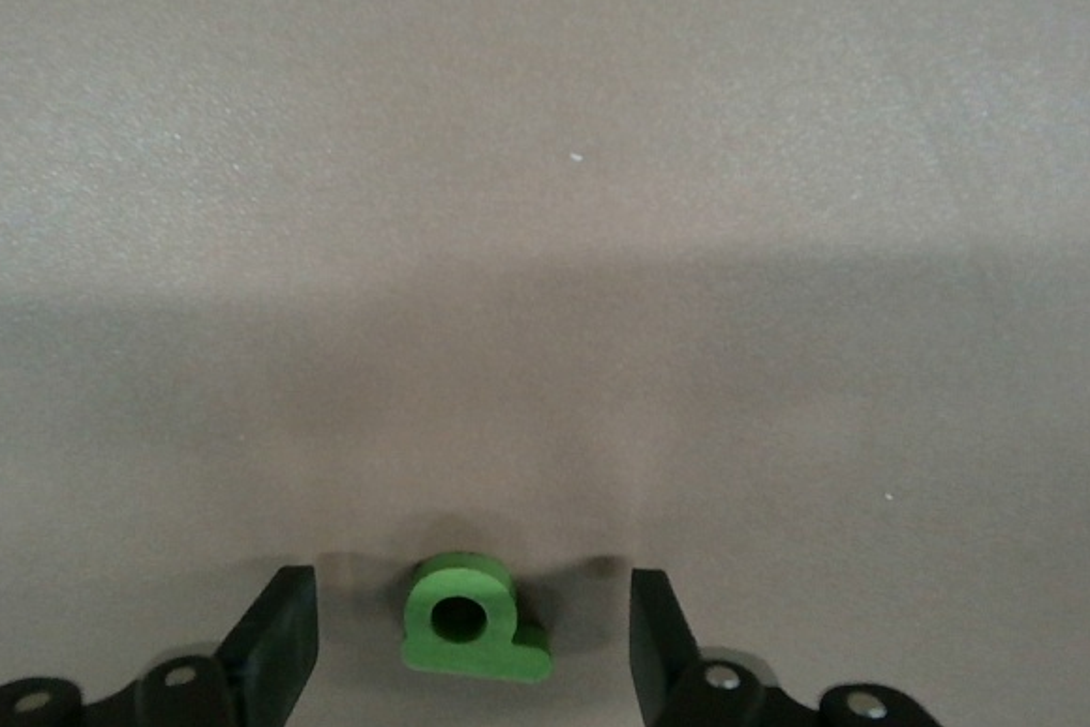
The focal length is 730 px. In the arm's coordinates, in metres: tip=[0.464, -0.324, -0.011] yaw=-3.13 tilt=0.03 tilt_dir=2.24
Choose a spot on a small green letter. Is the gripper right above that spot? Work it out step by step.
Small green letter: at (470, 617)
Spot straight below the gripper: (471, 625)
Offset right in the picture ≈ 0.000 m
Offset up in the picture ≈ 0.005 m
Picture right, in the arm's axes = (cos(yaw), sin(yaw)) = (cos(-3.13), sin(-3.13)) = (-1.000, -0.012)
Picture up, in the arm's axes = (-sin(yaw), cos(yaw)) = (0.012, -1.000)
Move = offset right × picture right + offset up × picture up = 0.000 × (-1.000, -0.012) + 0.005 × (0.012, -1.000) = (0.000, -0.005) m
Goal = tip + move = (0.464, -0.324) + (0.000, -0.005) = (0.464, -0.329) m
Length of the move = √(0.000² + (-0.005)²) = 0.005 m
Lined up (within 0.02 m)? 0.005 < 0.02, so yes
